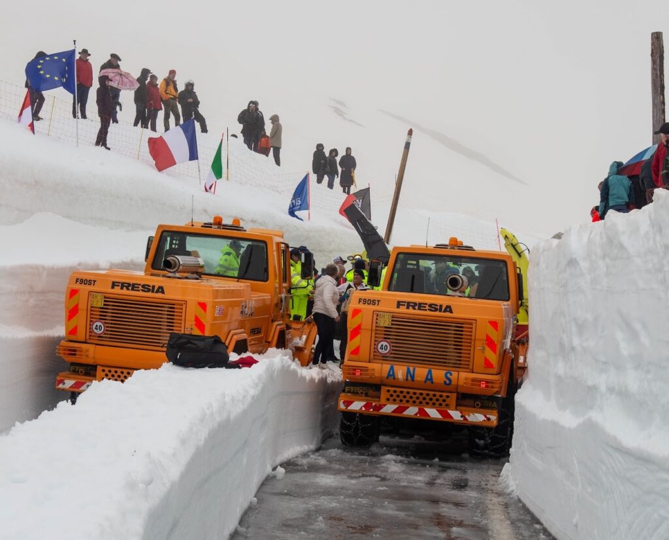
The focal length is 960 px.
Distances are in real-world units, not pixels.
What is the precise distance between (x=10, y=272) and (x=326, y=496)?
5.29 meters

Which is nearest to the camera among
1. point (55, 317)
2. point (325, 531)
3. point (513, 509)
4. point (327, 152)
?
point (325, 531)

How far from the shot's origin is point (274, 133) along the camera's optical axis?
32406 millimetres

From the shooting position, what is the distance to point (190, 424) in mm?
4977

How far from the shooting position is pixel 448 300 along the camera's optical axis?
10.7 m

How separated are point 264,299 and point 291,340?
57.9 inches

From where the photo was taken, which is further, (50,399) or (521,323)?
(521,323)

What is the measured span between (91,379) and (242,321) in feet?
5.77

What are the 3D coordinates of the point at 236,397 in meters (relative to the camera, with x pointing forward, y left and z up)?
(6.43, 0.66, -0.85)

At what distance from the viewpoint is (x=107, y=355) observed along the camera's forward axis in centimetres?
984

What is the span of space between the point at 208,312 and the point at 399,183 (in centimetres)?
1798

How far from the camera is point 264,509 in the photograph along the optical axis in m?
7.07

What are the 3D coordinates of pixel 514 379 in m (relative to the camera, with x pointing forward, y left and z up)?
(11.48, -2.15, -1.30)

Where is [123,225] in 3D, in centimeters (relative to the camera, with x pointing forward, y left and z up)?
(2112, 462, 98)

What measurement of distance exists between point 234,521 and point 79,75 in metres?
19.4

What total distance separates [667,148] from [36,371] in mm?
7215

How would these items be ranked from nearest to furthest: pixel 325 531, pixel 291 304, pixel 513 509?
pixel 325 531, pixel 513 509, pixel 291 304

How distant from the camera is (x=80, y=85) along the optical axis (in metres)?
23.9

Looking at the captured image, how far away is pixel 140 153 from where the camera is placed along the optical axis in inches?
990

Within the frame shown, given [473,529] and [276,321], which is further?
[276,321]

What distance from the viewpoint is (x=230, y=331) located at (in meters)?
10.2

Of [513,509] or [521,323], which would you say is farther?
[521,323]

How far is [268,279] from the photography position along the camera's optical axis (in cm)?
1179
